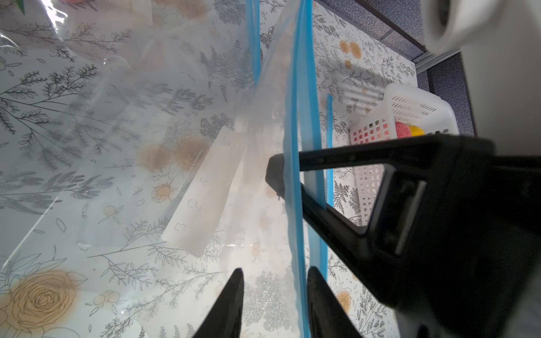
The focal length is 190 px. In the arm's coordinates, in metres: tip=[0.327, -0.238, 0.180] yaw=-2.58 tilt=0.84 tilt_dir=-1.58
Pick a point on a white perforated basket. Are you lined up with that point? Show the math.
White perforated basket: at (412, 106)
Where the gripper would land if it went straight down: (205, 238)
Offset right in the picture ≈ 0.348 m
Offset up in the picture ≈ 0.212 m
Picture right, in the arm's axes = (cos(yaw), sin(yaw)) = (cos(-2.58), sin(-2.58)) = (-0.846, -0.533)
Picture up, in the arm's axes = (-sin(yaw), cos(yaw)) = (0.533, -0.846)
Move = offset right × picture right + offset up × picture up = 0.348 × (-0.846, -0.533) + 0.212 × (0.533, -0.846) = (-0.181, -0.365) m
Target = tip + move = (0.327, -0.238) + (-0.181, -0.365) = (0.146, -0.603) m
Distance to move = √((-0.181)² + (-0.365)²) = 0.407 m
Lined up (within 0.02 m)? 0.407 ≥ 0.02, so no
